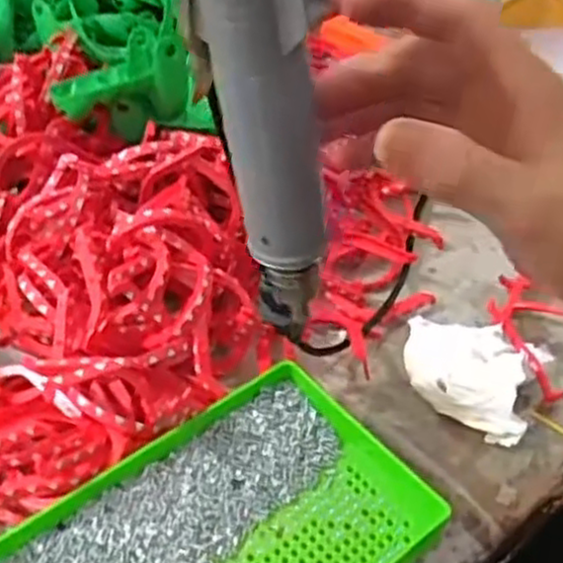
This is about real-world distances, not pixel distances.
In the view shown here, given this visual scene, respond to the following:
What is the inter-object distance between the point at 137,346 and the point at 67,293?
0.185ft

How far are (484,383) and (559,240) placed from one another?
0.246m

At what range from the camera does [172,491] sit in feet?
1.424

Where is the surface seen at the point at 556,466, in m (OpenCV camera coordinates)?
(0.180, 0.121, 0.473)

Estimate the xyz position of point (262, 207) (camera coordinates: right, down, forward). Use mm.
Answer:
(-7, -28, 292)

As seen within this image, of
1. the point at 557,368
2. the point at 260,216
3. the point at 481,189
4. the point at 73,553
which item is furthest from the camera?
the point at 557,368

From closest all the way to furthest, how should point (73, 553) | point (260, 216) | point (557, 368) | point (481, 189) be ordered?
point (481, 189)
point (260, 216)
point (73, 553)
point (557, 368)

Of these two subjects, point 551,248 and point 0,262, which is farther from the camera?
point 0,262

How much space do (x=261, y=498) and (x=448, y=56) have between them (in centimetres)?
27.4

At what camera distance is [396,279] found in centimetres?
59.7

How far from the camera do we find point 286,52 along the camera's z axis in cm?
24.8

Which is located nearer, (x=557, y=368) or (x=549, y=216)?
(x=549, y=216)

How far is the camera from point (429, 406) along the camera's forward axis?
50.7cm

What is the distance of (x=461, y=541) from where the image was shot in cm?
44.3

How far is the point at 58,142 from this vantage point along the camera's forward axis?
1.928 feet

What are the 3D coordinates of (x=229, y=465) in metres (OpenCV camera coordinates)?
(-0.031, 0.112, 0.445)

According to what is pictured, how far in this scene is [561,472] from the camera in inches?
18.52

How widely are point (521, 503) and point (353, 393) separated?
133 millimetres

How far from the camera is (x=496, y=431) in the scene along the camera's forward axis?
47.8 cm

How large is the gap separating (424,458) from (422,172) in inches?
11.04

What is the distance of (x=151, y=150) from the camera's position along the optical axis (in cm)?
56.3

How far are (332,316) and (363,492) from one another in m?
0.153

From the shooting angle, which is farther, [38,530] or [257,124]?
[38,530]
